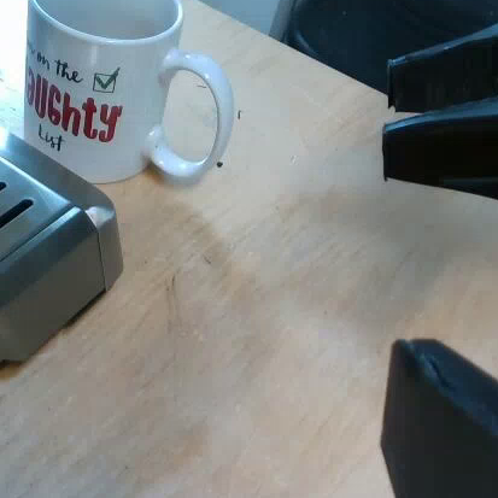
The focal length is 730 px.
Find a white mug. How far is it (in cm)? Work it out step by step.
Position in the image: (104, 57)
Opposite edges: (27, 72), (223, 72)
Span in pixels = 223 - 27 = 196 px
Physical span: about 10.4 cm
Distance from the camera = focal length * physical span / span in pixels = 730 * 10.4 / 196 = 38.7 cm
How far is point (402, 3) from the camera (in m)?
1.06
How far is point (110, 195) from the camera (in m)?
0.42
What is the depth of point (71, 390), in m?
0.32
